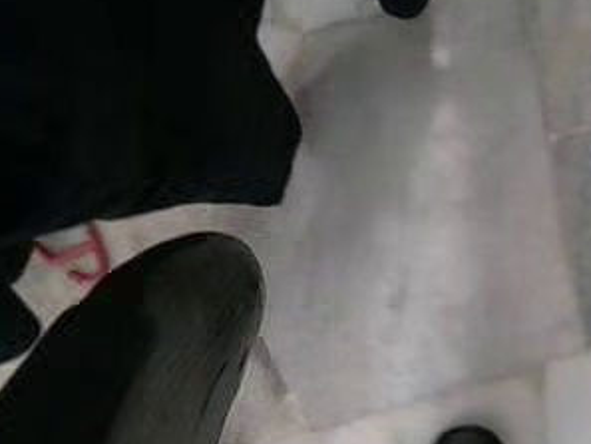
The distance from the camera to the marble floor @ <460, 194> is 0.613 m.
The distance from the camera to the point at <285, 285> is 0.636 m.
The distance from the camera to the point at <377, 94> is 0.636 m.
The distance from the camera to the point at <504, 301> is 0.597 m.
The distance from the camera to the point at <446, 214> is 0.614 m.
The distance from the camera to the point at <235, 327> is 0.094 m.
